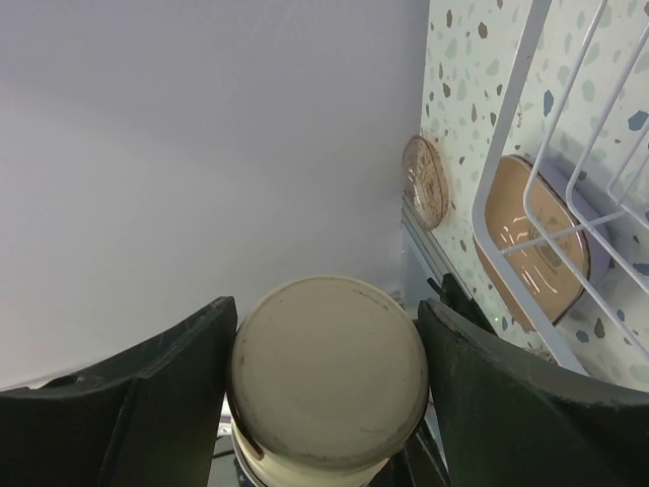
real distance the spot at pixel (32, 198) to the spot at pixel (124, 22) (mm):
297
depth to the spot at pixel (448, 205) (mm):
586
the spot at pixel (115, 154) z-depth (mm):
571
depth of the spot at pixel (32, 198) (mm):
581
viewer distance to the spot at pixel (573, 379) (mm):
69
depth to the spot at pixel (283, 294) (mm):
134
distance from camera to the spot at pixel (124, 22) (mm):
469
